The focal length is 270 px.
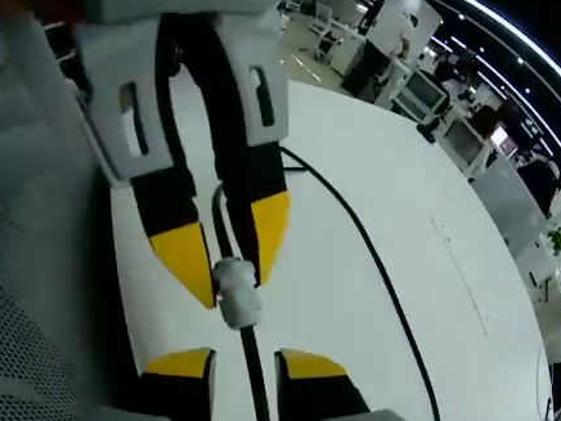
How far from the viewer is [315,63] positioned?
4.062 metres

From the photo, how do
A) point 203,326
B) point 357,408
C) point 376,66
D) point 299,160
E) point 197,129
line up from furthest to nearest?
point 376,66, point 299,160, point 197,129, point 203,326, point 357,408

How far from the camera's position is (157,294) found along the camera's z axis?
0.211m

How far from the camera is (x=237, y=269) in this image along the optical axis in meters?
0.110

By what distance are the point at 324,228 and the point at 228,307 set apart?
0.866 feet

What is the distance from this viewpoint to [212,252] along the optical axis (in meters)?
0.262

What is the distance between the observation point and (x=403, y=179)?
57.8cm

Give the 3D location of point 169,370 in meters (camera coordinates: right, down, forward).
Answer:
(-0.036, 0.053, 0.074)

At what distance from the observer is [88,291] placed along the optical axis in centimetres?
18.1

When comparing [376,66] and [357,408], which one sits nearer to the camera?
[357,408]

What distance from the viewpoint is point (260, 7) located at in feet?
0.252

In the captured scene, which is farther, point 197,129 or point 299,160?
point 299,160

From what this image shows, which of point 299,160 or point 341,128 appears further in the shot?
point 341,128

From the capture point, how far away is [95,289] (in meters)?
0.187

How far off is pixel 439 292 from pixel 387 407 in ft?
0.767

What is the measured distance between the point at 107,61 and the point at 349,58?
481.1 centimetres

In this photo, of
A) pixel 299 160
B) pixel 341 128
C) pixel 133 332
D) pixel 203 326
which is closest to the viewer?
pixel 133 332

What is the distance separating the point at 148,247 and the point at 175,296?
0.055 meters

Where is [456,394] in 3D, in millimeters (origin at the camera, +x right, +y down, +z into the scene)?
(281, 267, 278)

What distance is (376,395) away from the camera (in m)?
0.235

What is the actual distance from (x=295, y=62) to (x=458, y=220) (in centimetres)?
368.7

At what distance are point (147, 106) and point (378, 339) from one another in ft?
1.058

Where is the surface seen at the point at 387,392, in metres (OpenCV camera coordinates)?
(0.130, 0.201, 0.243)
